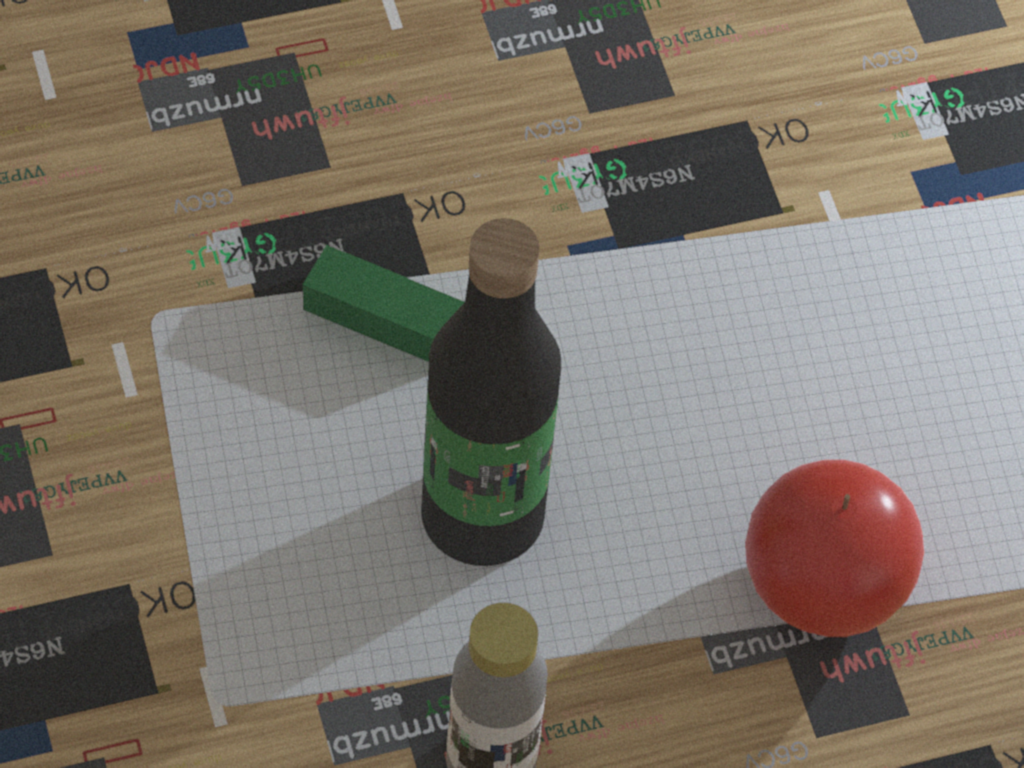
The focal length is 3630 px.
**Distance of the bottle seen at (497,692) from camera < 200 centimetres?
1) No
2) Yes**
2

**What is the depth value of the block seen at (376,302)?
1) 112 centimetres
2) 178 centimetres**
2

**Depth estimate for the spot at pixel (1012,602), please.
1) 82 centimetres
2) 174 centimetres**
2

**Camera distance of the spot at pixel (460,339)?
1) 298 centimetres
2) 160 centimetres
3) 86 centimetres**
2

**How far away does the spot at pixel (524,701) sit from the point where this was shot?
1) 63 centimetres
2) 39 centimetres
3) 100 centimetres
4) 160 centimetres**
4

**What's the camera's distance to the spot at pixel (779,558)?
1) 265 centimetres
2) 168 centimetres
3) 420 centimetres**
2

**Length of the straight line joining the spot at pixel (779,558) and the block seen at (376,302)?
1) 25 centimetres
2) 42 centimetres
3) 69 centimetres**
1

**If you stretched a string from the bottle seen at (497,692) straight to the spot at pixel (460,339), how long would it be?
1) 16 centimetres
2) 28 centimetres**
1

